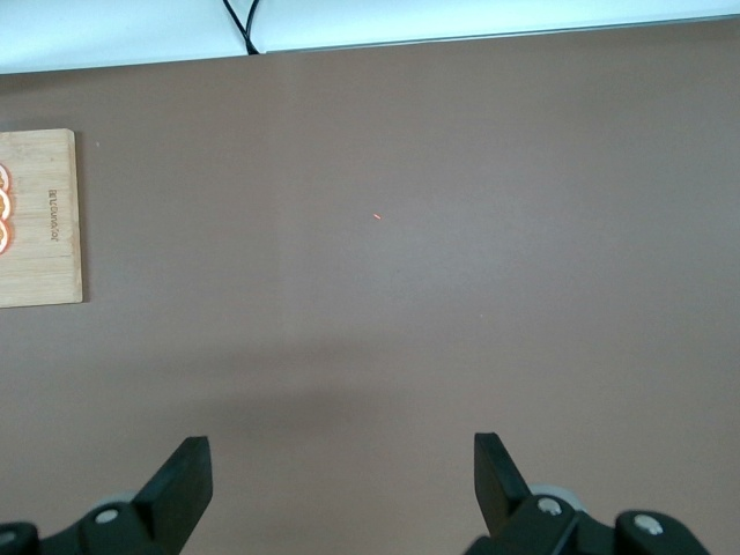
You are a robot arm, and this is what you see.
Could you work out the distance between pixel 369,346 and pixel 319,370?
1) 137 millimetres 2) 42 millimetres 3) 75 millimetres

3) 75 millimetres

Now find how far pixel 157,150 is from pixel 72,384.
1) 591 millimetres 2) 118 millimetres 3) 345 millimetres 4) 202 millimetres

3) 345 millimetres

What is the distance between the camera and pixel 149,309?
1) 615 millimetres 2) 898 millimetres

1) 615 millimetres

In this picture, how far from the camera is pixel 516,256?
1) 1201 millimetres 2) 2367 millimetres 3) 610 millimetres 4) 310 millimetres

3) 610 millimetres

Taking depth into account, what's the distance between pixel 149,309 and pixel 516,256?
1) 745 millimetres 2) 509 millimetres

2) 509 millimetres

